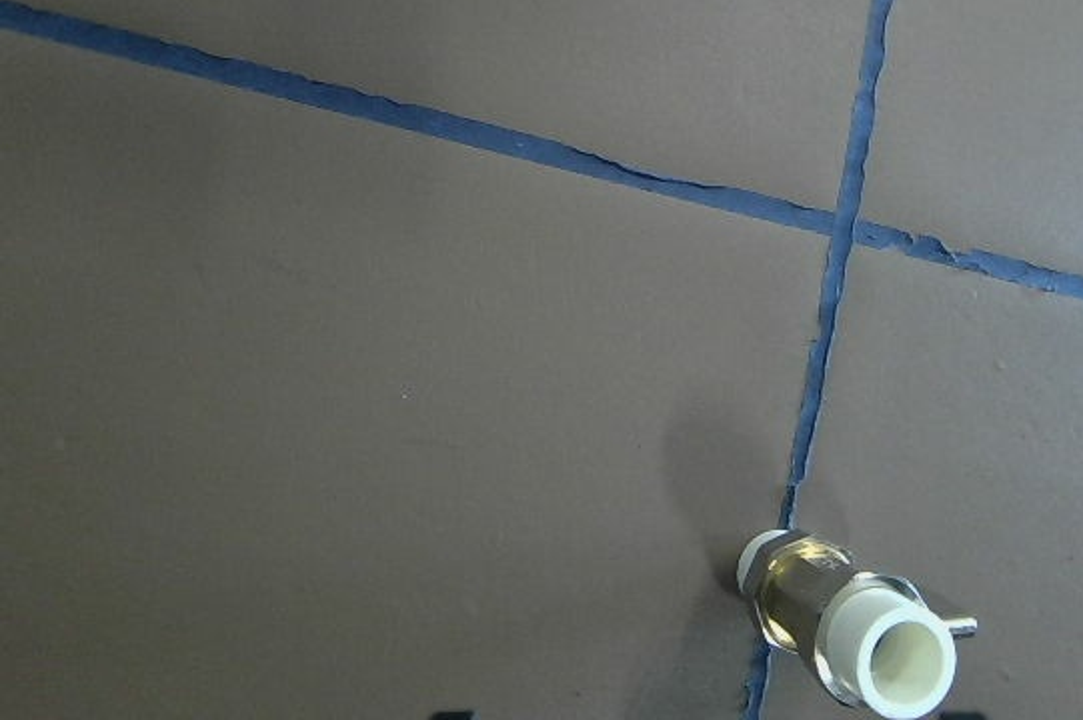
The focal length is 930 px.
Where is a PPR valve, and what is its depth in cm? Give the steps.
Pixel: (865, 631)
Opposite edges: (817, 677), (869, 573)
Size in pixels = sqrt((869 - 817)^2 + (677 - 573)^2) = 116 px
True size: about 3.5 cm
Depth = focal length * true size / size in pixels = 930 * 3.5 / 116 = 28.1 cm
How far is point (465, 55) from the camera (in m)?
0.35
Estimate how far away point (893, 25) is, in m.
0.39
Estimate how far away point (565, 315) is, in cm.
35.3
